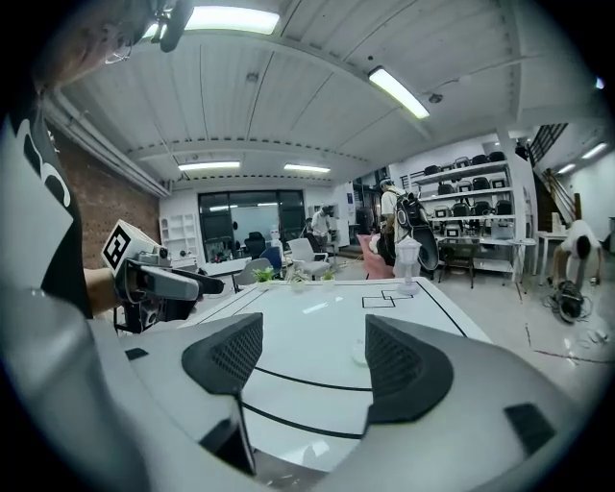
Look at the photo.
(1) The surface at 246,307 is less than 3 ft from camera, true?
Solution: yep
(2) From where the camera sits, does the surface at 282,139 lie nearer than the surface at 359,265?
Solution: yep
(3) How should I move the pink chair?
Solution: Hold it firmly by its frame
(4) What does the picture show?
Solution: A fisheye view over a gripper's two dark textured fingers shows a white table with black lines in a bright workshop, with people, chairs and loaded shelves behind it.
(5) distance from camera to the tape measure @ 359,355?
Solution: 0.8 ft
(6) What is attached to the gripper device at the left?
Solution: A white cube with a black square marker
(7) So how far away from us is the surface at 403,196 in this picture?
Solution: 4.6 ft
